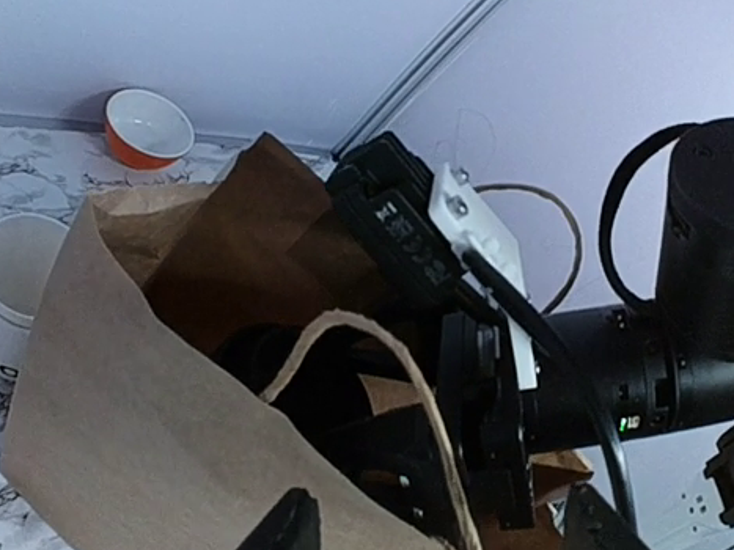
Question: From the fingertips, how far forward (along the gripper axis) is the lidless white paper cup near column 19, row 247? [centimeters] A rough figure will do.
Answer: Around 21 cm forward.

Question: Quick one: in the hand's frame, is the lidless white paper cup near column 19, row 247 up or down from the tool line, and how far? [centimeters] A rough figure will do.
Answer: The gripper should go 5 cm down.

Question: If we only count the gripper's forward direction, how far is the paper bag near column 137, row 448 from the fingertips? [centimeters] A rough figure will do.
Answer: Roughly 7 cm ahead of the tips.

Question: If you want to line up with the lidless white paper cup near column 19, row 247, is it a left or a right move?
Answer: Left, as far as I can tell.

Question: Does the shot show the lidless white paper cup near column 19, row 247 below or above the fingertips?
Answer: In the shot, the lidless white paper cup near column 19, row 247 is above the fingertips.

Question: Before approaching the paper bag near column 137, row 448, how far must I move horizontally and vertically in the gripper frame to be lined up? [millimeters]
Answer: It's 127 mm left and 73 mm down in the gripper's frame.

